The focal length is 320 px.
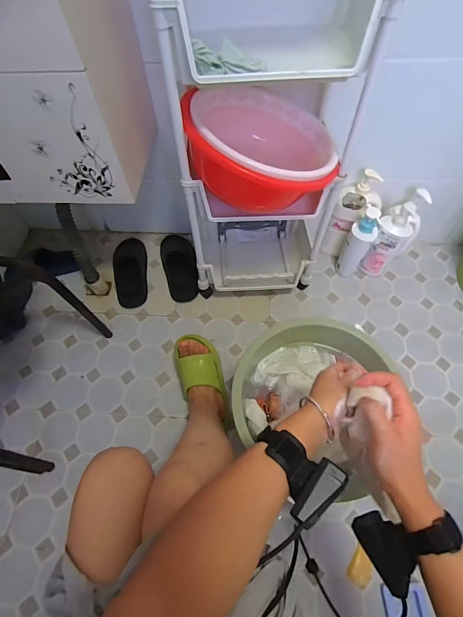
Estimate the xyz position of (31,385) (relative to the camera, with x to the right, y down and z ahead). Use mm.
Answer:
(-556, 213, 891)

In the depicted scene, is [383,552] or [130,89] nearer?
[383,552]

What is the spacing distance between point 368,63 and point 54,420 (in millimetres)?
1007

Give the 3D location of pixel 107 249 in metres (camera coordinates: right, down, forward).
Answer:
(-0.431, -0.205, 1.114)

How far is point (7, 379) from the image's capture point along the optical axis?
0.882 m

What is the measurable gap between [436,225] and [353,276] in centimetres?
32.5

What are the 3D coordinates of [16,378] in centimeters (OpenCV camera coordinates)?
(-59.8, 19.3, 88.9)

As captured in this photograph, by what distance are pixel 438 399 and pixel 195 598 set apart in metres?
0.837

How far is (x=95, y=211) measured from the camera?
1079 mm

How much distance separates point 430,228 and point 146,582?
46.82 inches

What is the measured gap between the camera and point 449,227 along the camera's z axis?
1039 mm

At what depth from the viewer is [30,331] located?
3.131 feet

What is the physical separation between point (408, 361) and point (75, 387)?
3.053 feet

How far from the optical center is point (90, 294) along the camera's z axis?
1010 mm

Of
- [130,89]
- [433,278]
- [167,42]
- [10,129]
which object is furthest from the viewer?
[433,278]

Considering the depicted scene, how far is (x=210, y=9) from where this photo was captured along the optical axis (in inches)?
23.02

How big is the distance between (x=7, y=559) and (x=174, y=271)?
0.781 metres

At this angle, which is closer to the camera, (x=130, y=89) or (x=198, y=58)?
(x=198, y=58)

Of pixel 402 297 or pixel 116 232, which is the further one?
pixel 116 232

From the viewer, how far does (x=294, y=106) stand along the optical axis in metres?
0.717

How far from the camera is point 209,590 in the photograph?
0.263m

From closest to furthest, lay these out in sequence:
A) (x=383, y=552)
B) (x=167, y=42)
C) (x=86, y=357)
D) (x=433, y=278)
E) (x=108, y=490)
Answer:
(x=383, y=552) < (x=108, y=490) < (x=167, y=42) < (x=86, y=357) < (x=433, y=278)

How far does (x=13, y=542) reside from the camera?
0.702 m
